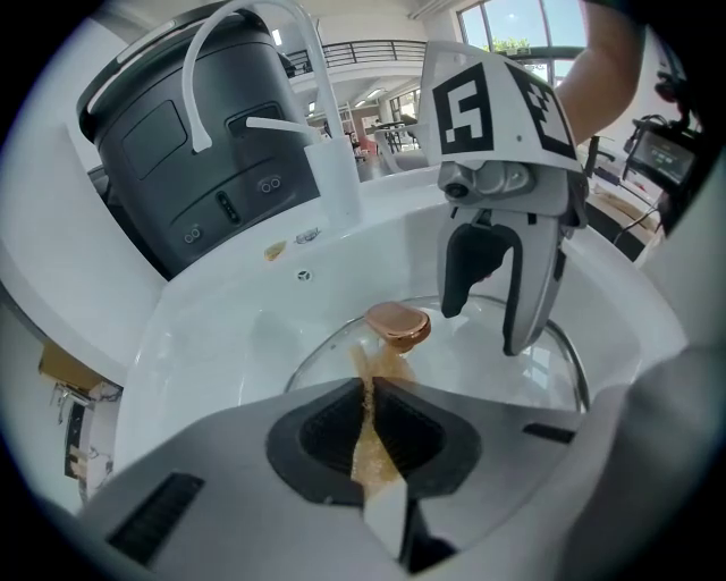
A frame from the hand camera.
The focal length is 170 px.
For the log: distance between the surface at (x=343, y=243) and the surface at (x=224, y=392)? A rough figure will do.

Looks like 25 cm.

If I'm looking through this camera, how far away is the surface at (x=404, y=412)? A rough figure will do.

Maybe 7 cm.

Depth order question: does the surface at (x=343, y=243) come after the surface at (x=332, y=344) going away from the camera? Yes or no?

no

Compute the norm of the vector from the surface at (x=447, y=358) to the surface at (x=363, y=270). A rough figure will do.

I'd say 19 cm.

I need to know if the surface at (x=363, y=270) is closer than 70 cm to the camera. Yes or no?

yes

